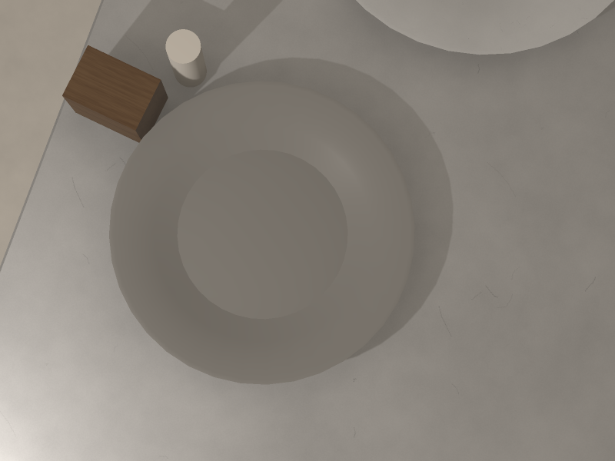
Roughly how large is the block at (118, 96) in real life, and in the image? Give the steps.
Physical size ≈ 6.7 cm
Edge pixels: (73, 74), (158, 115)
Size in the image = √((158 - 73)² + (115 - 74)²) = 94 px
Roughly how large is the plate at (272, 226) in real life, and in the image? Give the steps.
Physical size ≈ 20.7 cm
Edge pixels: (126, 300), (398, 164)
Size in the image = √((398 - 126)² + (300 - 164)²) = 304 px
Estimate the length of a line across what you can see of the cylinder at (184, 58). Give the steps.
Physical size ≈ 2.2 cm
Edge pixels: (171, 63), (202, 52)
Size in the image = √((202 - 171)² + (63 - 52)²) = 33 px
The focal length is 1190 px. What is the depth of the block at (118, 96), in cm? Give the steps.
Depth = focal length × physical size / size in the image = 1190 × 6.7 / 94 = 84.8 cm
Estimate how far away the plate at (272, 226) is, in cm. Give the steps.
Depth = focal length × physical size / size in the image = 1190 × 20.7 / 304 = 81.0 cm
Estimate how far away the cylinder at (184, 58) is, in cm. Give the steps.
Depth = focal length × physical size / size in the image = 1190 × 2.2 / 33 = 79.3 cm
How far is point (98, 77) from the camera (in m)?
0.787
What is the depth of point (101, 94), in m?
0.786
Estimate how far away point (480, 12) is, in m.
0.845
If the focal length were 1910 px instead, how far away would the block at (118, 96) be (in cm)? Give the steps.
Depth = focal length × physical size / size in the image = 1910 × 6.7 / 94 = 136.1 cm
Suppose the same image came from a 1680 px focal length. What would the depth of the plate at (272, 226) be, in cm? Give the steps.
Depth = focal length × physical size / size in the image = 1680 × 20.7 / 304 = 114.4 cm
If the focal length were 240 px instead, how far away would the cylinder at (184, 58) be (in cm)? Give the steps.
Depth = focal length × physical size / size in the image = 240 × 2.2 / 33 = 16.0 cm
